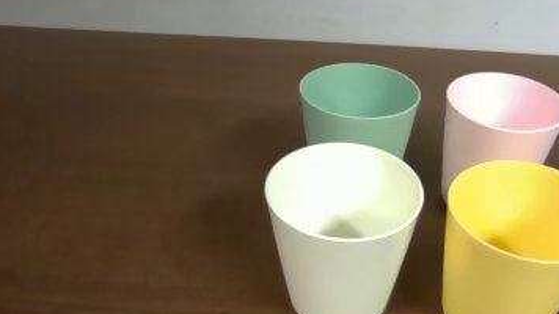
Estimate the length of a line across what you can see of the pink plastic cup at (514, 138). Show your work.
True span: about 6.9 cm
Edge pixels: (445, 135), (555, 140)
Span in the image = sqrt((555 - 445)^2 + (140 - 135)^2) = 110 px
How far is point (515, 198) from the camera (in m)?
0.284
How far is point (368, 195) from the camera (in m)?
0.293
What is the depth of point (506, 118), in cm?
36.2
